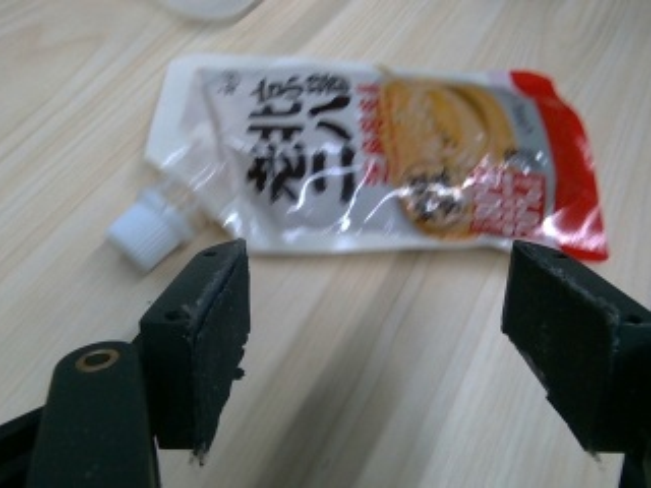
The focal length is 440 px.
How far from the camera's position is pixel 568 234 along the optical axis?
15.2 cm

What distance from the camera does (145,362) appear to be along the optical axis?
0.221ft

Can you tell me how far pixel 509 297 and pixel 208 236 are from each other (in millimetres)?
95

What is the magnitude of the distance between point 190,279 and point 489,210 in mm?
107

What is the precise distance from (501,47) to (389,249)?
13.1cm

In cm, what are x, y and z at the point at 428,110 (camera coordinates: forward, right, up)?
(16.0, 3.7, 4.9)

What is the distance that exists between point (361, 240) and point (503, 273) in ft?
0.178

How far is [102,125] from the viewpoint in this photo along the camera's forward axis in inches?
6.32

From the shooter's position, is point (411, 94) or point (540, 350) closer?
point (540, 350)

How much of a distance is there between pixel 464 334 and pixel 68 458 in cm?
12.1

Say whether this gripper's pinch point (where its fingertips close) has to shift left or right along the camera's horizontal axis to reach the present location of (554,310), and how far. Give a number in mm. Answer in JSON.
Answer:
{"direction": "right", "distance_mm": 30}

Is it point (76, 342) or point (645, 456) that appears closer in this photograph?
point (645, 456)

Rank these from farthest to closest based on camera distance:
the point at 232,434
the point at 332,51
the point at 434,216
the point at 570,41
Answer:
the point at 570,41 → the point at 332,51 → the point at 434,216 → the point at 232,434

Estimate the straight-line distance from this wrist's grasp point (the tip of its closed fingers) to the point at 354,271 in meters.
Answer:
0.036

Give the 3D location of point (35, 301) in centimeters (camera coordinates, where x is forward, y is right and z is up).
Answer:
(13.2, -8.5, -1.7)

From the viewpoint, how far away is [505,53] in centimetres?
20.7

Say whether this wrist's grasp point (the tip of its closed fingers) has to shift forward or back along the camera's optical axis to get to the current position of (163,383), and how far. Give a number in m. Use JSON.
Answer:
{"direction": "back", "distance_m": 0.045}

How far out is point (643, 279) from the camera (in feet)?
0.533

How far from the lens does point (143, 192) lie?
0.433ft

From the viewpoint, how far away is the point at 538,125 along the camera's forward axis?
0.538ft

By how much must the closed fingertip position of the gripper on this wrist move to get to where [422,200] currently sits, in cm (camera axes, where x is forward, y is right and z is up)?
(3.3, 1.9, 2.2)

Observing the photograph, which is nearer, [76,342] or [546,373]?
[546,373]

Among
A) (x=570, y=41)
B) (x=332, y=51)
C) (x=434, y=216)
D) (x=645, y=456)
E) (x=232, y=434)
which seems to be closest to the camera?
(x=645, y=456)

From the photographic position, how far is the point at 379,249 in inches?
5.79

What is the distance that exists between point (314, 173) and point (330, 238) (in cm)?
2.2

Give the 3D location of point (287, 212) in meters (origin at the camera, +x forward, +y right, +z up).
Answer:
(0.143, -0.012, 0.010)

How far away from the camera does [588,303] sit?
0.072 meters
